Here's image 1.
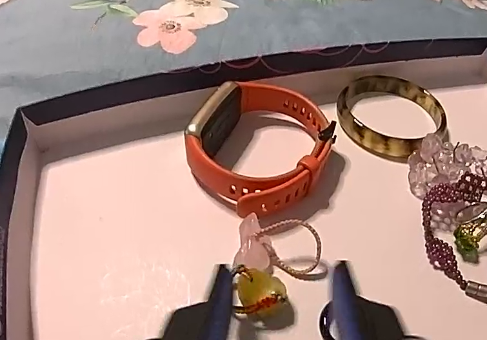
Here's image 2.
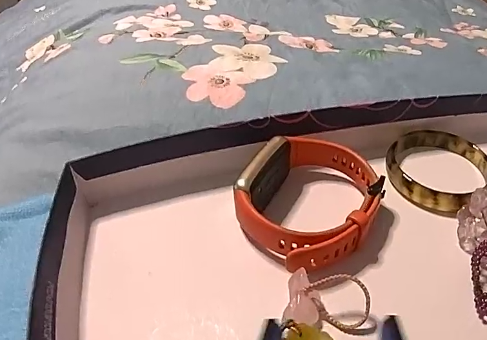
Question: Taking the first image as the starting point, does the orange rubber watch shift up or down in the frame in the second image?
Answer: Down.

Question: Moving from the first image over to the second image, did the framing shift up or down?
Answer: Up.

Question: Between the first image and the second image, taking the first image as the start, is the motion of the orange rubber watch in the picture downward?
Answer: Yes.

